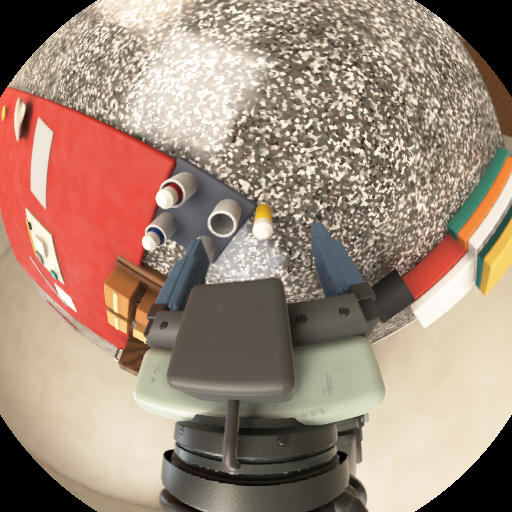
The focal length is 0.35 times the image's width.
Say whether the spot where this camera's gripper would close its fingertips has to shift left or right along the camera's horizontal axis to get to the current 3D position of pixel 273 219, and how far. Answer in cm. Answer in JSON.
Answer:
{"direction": "right", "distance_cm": 2.0}

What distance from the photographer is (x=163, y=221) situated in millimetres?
191

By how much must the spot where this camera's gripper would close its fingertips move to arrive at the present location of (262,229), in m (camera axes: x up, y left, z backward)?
(0.013, -0.005, -0.006)

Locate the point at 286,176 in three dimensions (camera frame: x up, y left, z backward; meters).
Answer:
(0.087, -0.033, -0.184)

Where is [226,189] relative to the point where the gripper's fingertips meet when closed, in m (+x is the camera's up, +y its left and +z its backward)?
(0.062, 0.033, -0.031)

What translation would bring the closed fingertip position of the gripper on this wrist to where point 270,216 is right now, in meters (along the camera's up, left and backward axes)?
(0.030, -0.014, -0.027)

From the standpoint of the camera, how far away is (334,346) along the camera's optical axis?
0.175ft

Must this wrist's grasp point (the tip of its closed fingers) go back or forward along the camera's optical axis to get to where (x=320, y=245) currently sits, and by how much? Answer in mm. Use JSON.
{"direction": "back", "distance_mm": 39}

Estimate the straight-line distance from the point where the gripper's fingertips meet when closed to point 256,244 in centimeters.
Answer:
8.2

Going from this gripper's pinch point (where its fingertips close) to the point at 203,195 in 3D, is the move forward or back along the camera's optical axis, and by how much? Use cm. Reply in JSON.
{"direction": "forward", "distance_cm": 3.6}

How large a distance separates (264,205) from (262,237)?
5.1 centimetres

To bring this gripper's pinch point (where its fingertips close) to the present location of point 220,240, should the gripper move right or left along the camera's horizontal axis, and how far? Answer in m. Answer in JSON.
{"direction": "left", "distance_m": 0.047}

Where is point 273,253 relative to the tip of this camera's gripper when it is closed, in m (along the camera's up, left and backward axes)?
(-0.007, -0.023, -0.089)

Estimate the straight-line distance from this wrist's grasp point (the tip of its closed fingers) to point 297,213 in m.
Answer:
0.08

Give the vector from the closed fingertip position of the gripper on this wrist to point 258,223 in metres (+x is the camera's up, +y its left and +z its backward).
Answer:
(0.019, -0.001, -0.008)

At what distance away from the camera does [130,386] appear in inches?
56.01

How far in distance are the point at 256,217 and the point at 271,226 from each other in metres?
0.02

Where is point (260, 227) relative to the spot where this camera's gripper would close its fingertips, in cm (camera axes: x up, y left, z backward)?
(1.5, -0.3, -0.6)

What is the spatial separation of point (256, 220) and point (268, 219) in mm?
12

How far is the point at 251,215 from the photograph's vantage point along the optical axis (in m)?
0.21
